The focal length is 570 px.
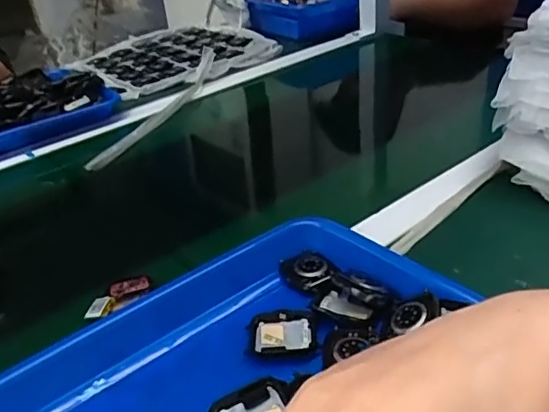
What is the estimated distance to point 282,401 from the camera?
1.032 feet

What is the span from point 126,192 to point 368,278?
178.9 cm

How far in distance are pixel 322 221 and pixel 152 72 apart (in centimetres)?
57.3

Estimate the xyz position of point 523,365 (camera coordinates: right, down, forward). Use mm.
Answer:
(79, 50, 179)

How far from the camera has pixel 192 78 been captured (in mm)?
866

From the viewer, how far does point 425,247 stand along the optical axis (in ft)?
1.86

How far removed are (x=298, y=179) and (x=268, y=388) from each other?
5.036 feet

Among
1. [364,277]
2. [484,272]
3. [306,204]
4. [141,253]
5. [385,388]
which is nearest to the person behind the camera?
[385,388]

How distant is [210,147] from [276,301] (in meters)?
1.65

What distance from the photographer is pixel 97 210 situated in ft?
6.83

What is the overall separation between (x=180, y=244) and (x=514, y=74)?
182.9cm

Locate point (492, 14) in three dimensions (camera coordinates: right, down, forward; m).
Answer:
(0.400, -0.351, 1.039)

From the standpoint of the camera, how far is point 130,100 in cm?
83.3

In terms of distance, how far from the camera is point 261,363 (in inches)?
13.86

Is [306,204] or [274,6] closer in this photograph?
[274,6]

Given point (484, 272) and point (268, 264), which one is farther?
point (484, 272)

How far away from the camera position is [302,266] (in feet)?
1.40

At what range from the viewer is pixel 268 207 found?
204.3cm

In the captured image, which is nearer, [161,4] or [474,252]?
[474,252]

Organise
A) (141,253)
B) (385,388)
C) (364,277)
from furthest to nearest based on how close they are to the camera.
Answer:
(141,253), (364,277), (385,388)

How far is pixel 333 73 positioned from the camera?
994mm

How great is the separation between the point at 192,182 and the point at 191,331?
171.2 cm

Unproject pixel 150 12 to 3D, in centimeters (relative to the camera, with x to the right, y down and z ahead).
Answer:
(-45.6, -71.2, 209.1)
